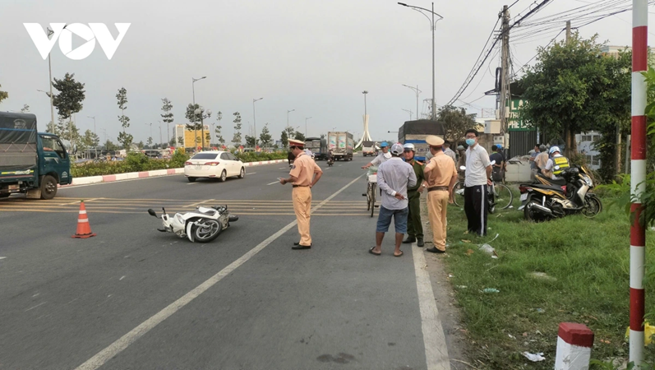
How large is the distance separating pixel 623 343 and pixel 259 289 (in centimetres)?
348

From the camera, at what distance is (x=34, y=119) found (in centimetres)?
1422

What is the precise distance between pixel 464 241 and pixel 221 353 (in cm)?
535

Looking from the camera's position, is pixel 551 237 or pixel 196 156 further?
pixel 196 156

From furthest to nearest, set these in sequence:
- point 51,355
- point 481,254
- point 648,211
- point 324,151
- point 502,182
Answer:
point 324,151 > point 502,182 > point 481,254 > point 51,355 > point 648,211

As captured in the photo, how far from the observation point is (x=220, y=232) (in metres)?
8.49

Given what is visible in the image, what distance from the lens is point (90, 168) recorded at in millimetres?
25094

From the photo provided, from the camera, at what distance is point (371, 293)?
209 inches

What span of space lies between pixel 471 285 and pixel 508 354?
1.74 m

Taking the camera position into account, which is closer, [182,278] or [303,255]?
[182,278]

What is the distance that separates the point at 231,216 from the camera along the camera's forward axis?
30.5ft

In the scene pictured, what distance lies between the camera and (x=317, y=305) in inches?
192

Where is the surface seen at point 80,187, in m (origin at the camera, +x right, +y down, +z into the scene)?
(-9.88, 0.08, 19.47)

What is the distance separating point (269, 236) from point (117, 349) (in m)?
4.87

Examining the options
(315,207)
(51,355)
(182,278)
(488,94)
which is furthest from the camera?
(488,94)

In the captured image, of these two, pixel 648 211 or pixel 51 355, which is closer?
pixel 648 211

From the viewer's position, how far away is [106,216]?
11.0 metres

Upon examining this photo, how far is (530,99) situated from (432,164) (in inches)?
493

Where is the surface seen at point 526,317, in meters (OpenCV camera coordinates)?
(1.83, 1.22, 4.49)

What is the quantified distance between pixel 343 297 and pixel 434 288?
111cm

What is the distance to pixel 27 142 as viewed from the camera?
1390 cm

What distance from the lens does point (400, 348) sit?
3.86 meters

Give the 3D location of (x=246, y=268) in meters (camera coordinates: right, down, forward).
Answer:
(-1.06, 1.09, 6.36)
